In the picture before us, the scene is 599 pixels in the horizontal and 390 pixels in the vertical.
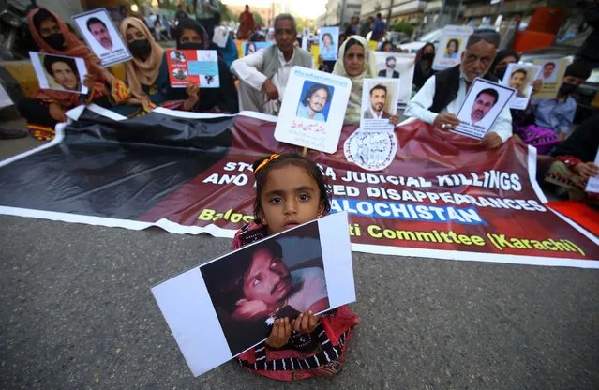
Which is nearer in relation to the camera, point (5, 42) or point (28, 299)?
point (28, 299)

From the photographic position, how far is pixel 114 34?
293 centimetres

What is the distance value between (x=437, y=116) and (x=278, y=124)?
1619 mm

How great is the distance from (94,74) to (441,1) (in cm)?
2619

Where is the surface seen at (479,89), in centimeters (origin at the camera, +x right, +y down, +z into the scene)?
(168, -98, 256)

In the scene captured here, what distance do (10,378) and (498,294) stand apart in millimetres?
2506

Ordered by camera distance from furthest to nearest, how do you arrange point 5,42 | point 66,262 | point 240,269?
point 5,42, point 66,262, point 240,269

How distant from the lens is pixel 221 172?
9.05 ft

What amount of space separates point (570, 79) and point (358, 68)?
3.57 meters

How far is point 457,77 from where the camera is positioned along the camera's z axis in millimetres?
2949

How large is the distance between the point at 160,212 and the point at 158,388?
136 cm

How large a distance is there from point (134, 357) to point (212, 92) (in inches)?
125

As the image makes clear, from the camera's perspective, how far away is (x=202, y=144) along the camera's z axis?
122 inches

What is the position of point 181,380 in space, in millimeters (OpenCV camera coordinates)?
(-507, 795, 1181)

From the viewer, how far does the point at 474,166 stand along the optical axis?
2.80 m

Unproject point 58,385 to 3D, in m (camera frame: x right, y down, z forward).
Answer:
(-1.01, 0.80, 1.15)

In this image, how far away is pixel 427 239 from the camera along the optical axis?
2051 mm

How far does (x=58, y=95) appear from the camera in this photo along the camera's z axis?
3344mm

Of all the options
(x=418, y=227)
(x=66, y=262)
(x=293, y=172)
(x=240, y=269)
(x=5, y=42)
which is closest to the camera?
(x=240, y=269)

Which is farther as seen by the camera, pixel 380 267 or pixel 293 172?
pixel 380 267

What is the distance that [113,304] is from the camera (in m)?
1.48

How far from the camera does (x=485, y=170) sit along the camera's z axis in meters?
2.79

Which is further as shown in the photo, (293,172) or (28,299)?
(28,299)
